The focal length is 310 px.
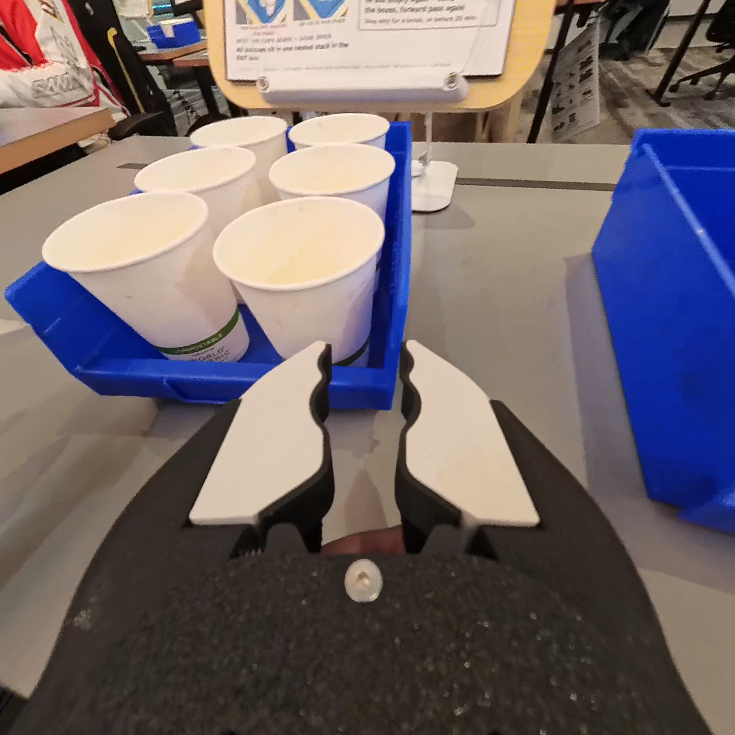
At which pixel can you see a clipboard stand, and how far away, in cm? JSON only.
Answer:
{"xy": [358, 48], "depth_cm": 30.0}

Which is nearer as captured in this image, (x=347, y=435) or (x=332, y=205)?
(x=332, y=205)

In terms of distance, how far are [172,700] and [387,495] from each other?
15.7 centimetres

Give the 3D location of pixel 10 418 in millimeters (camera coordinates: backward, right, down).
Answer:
(-237, -275, 40)

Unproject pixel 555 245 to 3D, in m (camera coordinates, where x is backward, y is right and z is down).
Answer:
(-0.340, 0.208, -0.135)

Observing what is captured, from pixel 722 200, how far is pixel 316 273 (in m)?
0.361

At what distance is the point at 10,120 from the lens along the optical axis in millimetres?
659

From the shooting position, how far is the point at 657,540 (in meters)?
0.164

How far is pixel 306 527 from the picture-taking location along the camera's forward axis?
0.074 meters

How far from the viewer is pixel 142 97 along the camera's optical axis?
111.2 cm

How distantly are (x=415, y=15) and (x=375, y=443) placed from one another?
385mm

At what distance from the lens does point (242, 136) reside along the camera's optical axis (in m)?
0.276

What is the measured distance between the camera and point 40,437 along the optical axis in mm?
225

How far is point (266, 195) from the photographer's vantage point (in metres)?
0.273

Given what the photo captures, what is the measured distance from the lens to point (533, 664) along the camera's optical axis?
4.1cm

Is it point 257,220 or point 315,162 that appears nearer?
point 257,220

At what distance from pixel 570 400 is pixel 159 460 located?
0.288 m

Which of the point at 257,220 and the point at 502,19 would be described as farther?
the point at 502,19
